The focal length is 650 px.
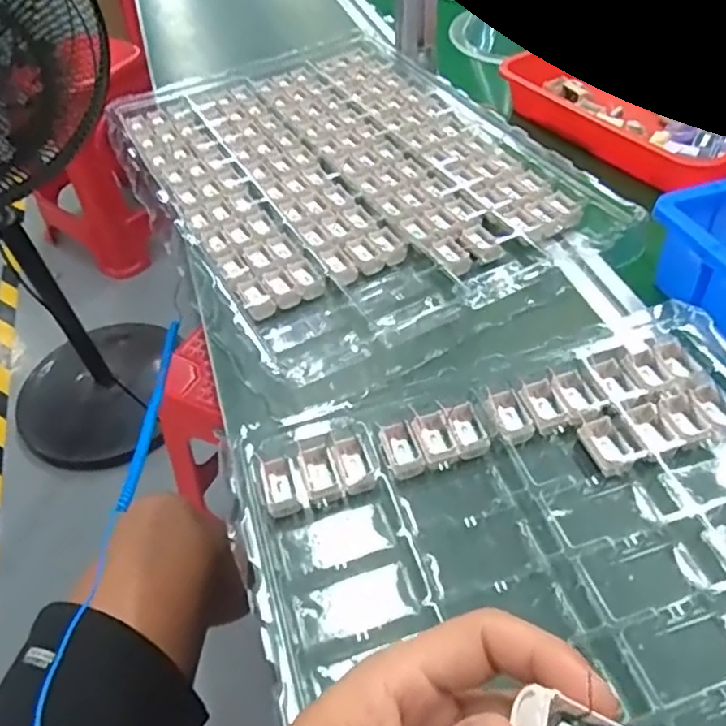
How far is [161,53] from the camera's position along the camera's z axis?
2044mm

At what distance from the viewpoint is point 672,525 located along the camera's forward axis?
0.388 meters

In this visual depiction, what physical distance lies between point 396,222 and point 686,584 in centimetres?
36.5

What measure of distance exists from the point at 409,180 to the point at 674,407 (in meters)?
0.325

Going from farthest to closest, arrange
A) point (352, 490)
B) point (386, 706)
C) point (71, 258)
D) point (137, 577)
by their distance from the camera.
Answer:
1. point (71, 258)
2. point (137, 577)
3. point (352, 490)
4. point (386, 706)

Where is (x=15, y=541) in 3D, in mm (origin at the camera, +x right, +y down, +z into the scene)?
(-685, 352, 1275)

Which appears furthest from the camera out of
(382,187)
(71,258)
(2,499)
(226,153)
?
(71,258)

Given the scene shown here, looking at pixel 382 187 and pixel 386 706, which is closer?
pixel 386 706

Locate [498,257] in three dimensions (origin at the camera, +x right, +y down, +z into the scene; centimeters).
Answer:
(11.6, -9.0, 55.2)

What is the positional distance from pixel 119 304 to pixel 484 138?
4.513ft

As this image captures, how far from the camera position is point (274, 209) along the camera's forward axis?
0.605 metres

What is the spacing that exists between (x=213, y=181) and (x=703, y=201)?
44.6 centimetres

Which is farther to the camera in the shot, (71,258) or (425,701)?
(71,258)

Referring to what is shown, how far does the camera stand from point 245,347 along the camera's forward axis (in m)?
0.484

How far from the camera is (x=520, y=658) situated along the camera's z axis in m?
0.200

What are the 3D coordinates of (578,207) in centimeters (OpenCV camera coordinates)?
(19.5, -14.0, 58.4)

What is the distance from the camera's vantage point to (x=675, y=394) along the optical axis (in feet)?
1.426

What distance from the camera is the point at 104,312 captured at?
1.776 m

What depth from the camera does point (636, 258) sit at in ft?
1.823

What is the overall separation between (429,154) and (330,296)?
8.57 inches

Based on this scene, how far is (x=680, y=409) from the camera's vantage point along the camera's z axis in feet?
1.419

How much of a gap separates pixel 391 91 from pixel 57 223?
1311mm

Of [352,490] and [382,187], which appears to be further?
[382,187]
